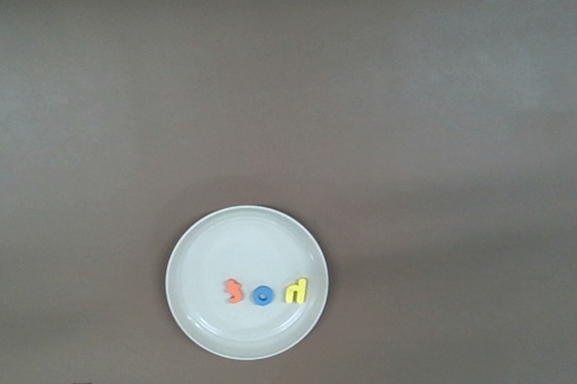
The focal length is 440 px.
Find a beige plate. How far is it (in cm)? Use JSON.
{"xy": [247, 298], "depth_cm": 56.2}
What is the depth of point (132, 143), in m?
0.520
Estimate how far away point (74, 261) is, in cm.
54.8
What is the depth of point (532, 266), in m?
0.568
